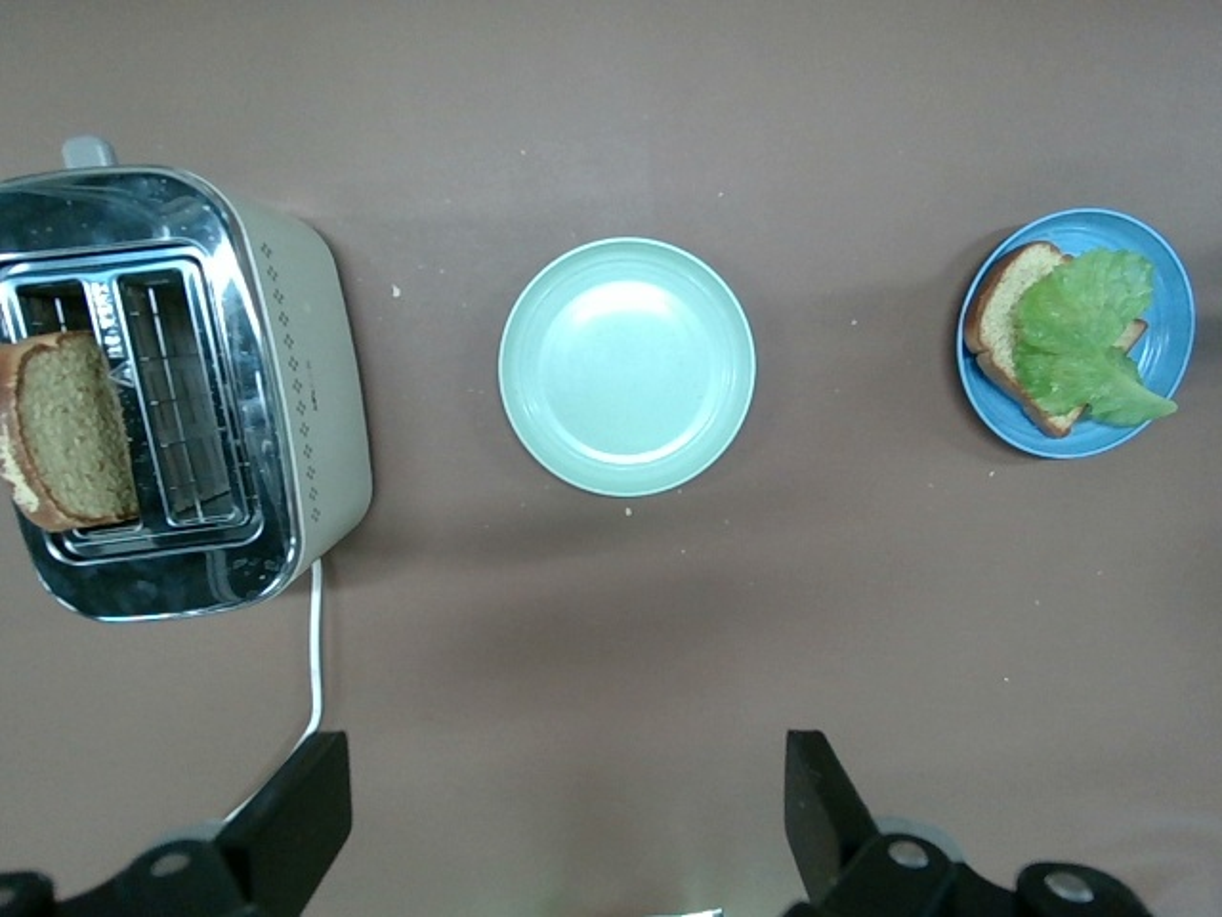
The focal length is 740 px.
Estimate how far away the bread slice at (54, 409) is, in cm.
38.3
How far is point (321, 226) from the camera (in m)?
0.56
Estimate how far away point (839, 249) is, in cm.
59.0
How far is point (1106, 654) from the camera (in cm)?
66.4
